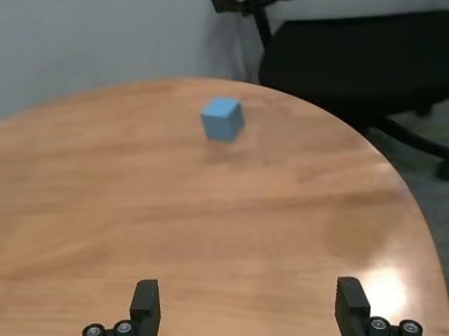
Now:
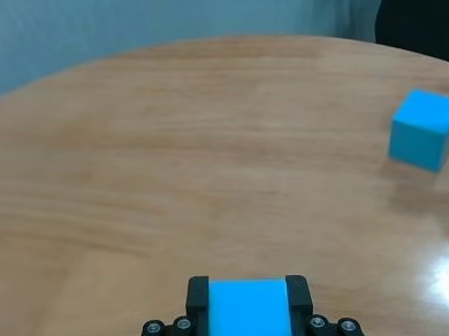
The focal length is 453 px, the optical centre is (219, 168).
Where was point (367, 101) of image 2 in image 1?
[199, 111]
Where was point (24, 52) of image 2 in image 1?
out of view
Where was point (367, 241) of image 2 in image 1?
[189, 181]
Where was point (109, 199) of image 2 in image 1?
[38, 187]
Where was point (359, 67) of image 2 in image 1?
[197, 93]
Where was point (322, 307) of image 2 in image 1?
[161, 215]
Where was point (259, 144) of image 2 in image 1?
[132, 143]
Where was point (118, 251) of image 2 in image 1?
[44, 212]
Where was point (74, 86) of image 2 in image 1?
[9, 128]
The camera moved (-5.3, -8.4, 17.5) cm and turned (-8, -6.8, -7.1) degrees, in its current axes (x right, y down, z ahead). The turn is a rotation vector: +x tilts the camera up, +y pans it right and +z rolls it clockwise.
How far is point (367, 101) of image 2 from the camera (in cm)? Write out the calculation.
In image 1: (199, 111)
Lens distortion: small
Corrected for the turn = (199, 111) rotated by (8, 6.8, 7.1) degrees = (264, 46)
Parallax in x = 264 − 367 = -103 px
Pixels from centre = 264 − 219 = 45 px
Depth = (focal length × move right − pixels from centre × move ahead) / parallax = (453 × (-5.3) − 45 × 17.5) / (-103) = (-2400.9 − 787.5) / (-103) = -3188.4 / (-103) = 31.0 cm
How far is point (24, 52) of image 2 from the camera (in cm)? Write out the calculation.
In image 1: out of view, so can't triangulate
Depth by eye ≈ 46.0 cm
